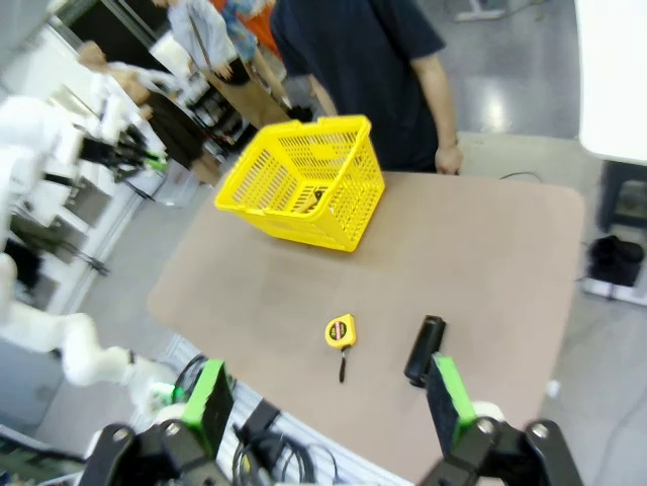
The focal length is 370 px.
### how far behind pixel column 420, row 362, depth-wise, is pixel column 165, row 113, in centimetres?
Along the depth axis, pixel column 165, row 113 lies beyond pixel column 420, row 362 by 171.4cm.

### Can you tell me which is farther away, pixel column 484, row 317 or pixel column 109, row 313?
Between pixel column 484, row 317 and pixel column 109, row 313, the object deeper in the scene is pixel column 109, row 313.

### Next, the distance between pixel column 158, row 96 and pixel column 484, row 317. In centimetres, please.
Going straight from pixel column 158, row 96 to pixel column 484, row 317 covers 243.3cm.

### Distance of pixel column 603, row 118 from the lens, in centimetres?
Relative to the camera, pixel column 603, row 118 sits at a depth of 55.9cm.

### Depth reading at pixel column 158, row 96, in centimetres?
By my estimate, pixel column 158, row 96 is 219.8cm from the camera.

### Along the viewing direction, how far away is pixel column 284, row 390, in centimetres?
The z-distance from the camera to pixel column 284, row 390 is 71.4cm.

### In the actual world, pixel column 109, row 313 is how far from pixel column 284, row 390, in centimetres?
The direct distance between pixel column 109, row 313 and pixel column 284, row 390 works out to 288.5cm.

